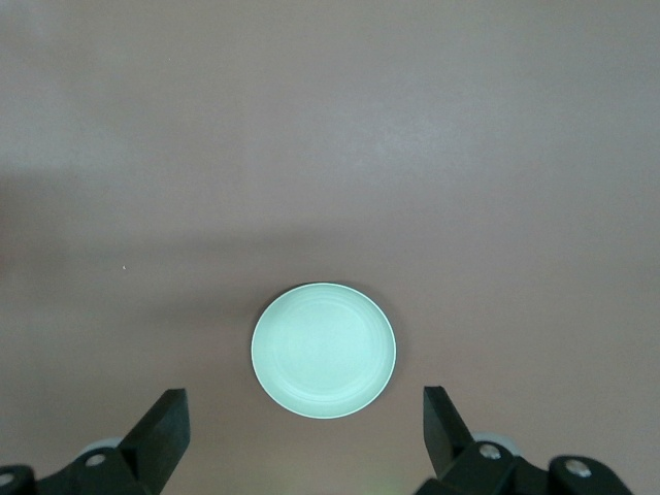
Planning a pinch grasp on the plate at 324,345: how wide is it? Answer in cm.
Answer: 22.4 centimetres
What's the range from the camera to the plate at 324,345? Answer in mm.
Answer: 634 millimetres
